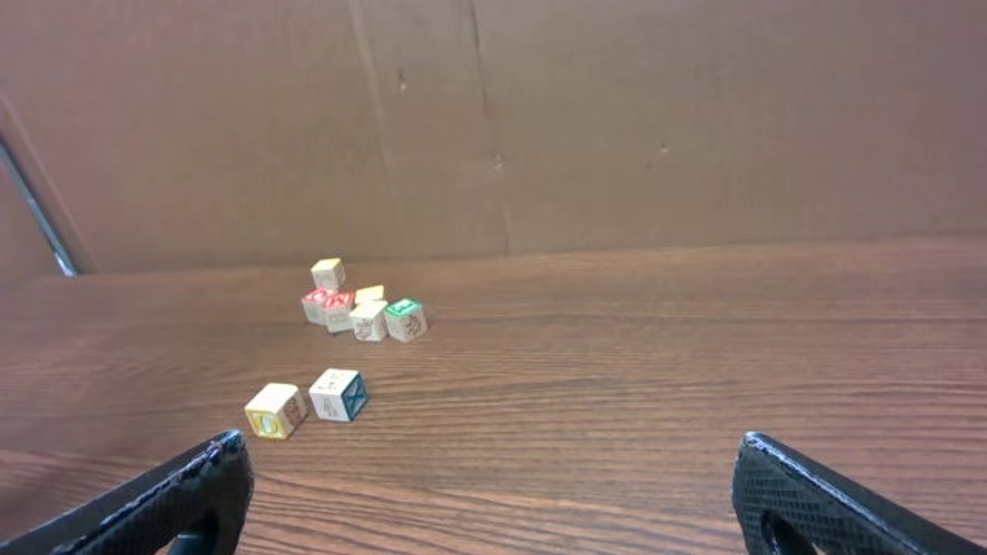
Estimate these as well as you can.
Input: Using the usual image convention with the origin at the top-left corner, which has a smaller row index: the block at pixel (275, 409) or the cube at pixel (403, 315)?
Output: the cube
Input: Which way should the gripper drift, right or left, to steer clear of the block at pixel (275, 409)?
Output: right
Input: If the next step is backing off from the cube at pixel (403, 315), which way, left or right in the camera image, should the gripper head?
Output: right
